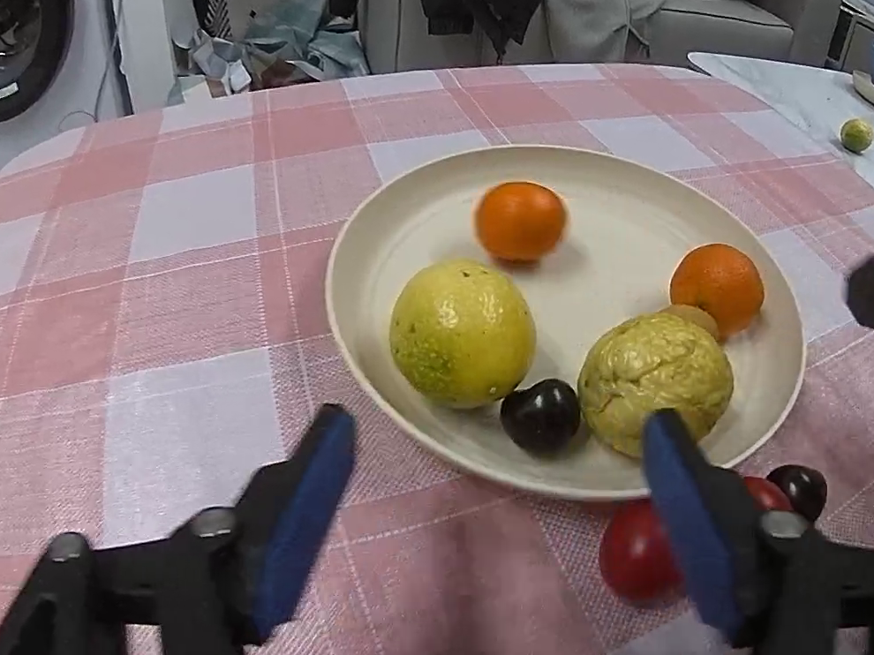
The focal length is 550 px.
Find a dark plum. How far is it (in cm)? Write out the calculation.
Pixel: (540, 417)
Opposite edges: (507, 434), (580, 407)
Size in pixels = √((580 − 507)² + (434 − 407)²) = 78 px
True size ≈ 2.5 cm
Depth = focal length × true size / size in pixels = 550 × 2.5 / 78 = 17.6 cm
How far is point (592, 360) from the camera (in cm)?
16.4
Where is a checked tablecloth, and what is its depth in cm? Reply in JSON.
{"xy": [99, 285], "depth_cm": 21.3}
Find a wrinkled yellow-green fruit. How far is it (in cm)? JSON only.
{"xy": [655, 382], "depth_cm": 14.9}
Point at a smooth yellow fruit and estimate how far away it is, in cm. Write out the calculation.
Pixel: (463, 334)
Opposite edges: (417, 273), (506, 394)
Size in pixels = √((506 − 417)² + (394 − 273)²) = 150 px
True size ≈ 4.7 cm
Depth = focal length × true size / size in pixels = 550 × 4.7 / 150 = 17.2 cm
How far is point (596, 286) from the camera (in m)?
0.240
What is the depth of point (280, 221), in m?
0.263
